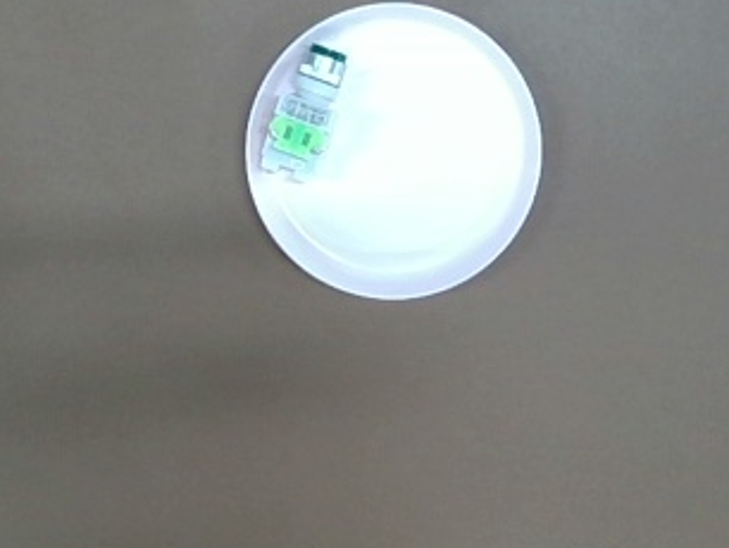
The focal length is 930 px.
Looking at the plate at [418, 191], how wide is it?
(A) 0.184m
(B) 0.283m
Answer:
A
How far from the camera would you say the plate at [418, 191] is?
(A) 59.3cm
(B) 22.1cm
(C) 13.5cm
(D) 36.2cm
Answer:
A
